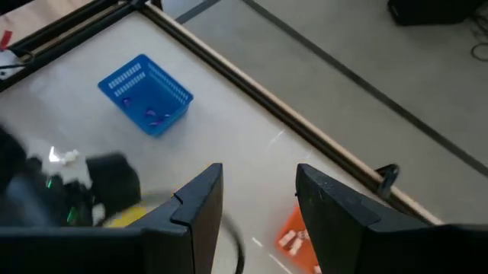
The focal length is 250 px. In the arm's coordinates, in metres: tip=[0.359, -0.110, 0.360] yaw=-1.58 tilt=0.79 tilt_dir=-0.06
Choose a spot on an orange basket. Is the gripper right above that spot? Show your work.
Orange basket: at (303, 259)
Going straight down, the gripper lands at: (237, 230)
Error right in the image ≈ 0.116 m
Error up in the image ≈ -0.046 m
Image right, in the arm's axes = (cos(yaw), sin(yaw)) = (cos(-1.58), sin(-1.58)) = (-0.009, -1.000)
Image up, in the arm's axes = (-sin(yaw), cos(yaw)) = (1.000, -0.009)
Move = error right * image right + error up * image up = 0.116 * (-0.009, -1.000) + (-0.046) * (1.000, -0.009) = (-0.047, -0.116) m
New position = tip + move = (0.359, -0.110) + (-0.047, -0.116) = (0.312, -0.226) m
Length of the move = sqrt((-0.047)^2 + (-0.116)^2) = 0.125 m
Lined up (within 0.02 m)? 0.125 >= 0.02, so no
